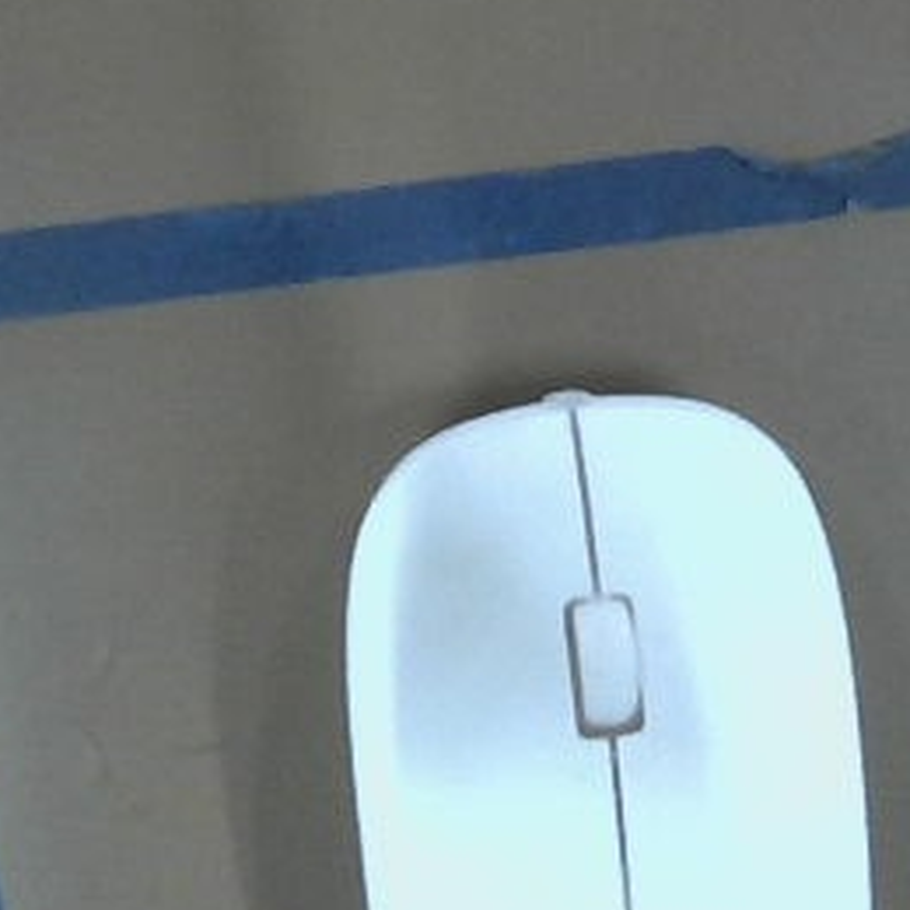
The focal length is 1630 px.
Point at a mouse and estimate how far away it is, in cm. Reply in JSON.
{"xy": [593, 638], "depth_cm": 17.8}
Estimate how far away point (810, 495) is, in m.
0.183
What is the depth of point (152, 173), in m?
0.179
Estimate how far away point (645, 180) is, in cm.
18.5
